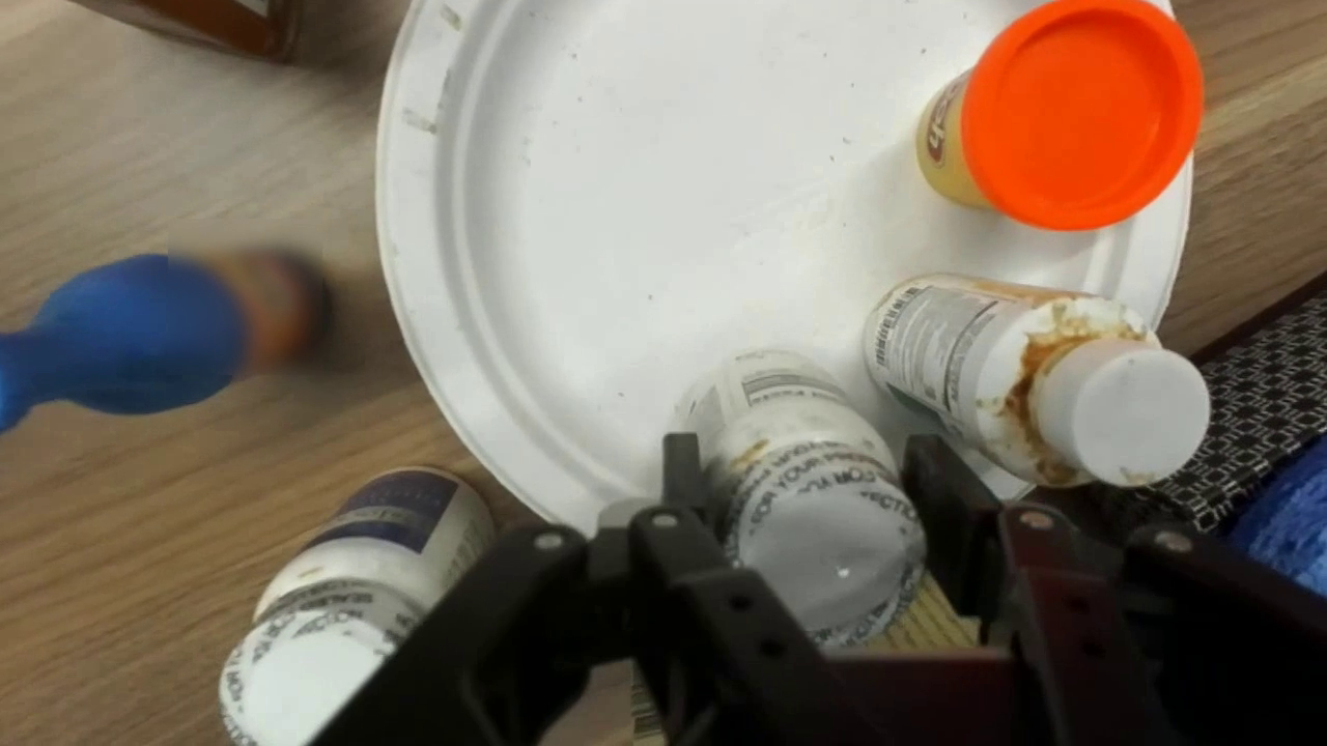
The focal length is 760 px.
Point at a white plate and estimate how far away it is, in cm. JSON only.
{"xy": [660, 208], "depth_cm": 21.6}
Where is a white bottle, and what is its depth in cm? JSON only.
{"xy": [353, 594], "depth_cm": 15.5}
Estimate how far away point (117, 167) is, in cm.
20.5
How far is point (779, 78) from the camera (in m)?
0.21
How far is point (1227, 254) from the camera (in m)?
0.23
